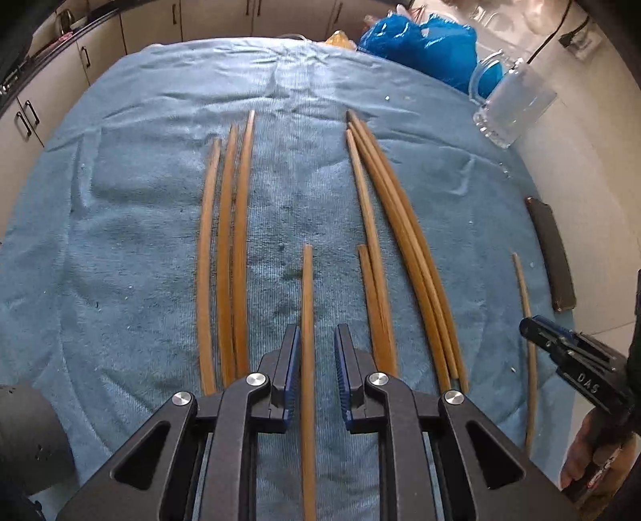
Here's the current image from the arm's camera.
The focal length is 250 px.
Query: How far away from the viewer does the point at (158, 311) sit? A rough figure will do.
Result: 0.12 meters
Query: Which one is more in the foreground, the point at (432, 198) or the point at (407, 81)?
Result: The point at (432, 198)
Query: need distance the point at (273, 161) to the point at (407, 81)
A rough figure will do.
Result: 0.27 meters
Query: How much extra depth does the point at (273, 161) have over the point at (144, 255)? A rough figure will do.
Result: 0.04 meters
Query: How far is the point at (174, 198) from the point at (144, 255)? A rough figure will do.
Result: 0.04 meters
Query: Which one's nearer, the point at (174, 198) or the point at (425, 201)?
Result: The point at (174, 198)
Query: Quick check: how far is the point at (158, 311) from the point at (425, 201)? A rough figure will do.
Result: 0.21 meters
